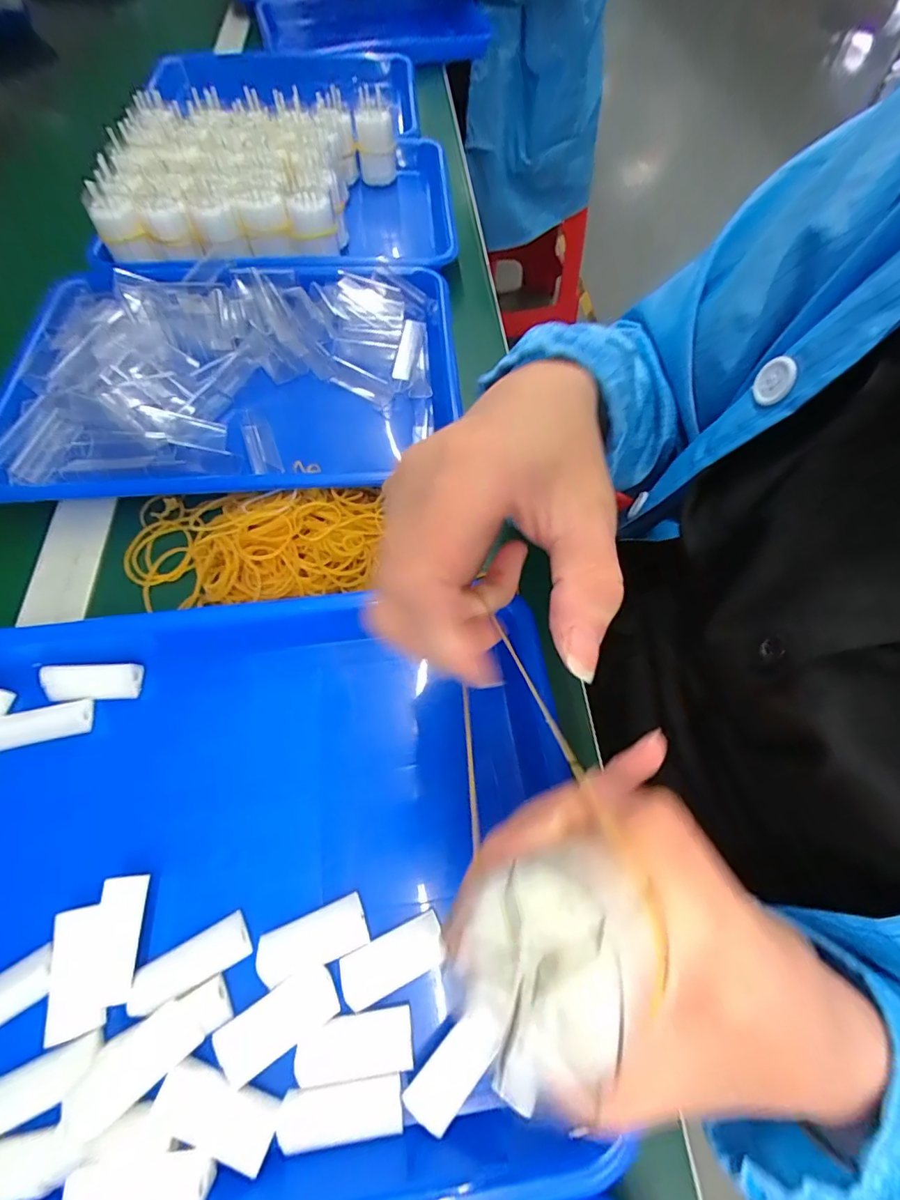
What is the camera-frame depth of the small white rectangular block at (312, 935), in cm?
22.1
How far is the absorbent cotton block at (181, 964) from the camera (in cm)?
21.4
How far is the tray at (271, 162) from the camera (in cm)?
49.1
